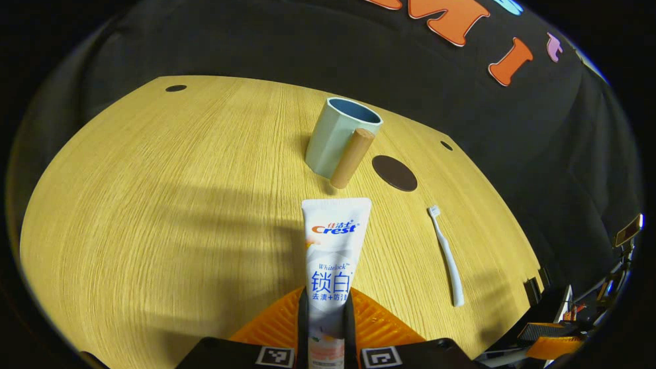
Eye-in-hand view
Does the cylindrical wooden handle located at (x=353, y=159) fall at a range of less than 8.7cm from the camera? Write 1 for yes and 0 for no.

0

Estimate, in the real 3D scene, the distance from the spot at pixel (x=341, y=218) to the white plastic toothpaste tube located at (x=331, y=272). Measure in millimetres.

39

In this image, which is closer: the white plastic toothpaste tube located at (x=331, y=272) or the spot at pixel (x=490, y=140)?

white plastic toothpaste tube located at (x=331, y=272)

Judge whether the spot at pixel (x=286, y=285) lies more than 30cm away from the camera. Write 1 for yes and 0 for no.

0

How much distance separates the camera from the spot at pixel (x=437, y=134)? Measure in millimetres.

636

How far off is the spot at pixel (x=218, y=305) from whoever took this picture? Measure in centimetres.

12.2

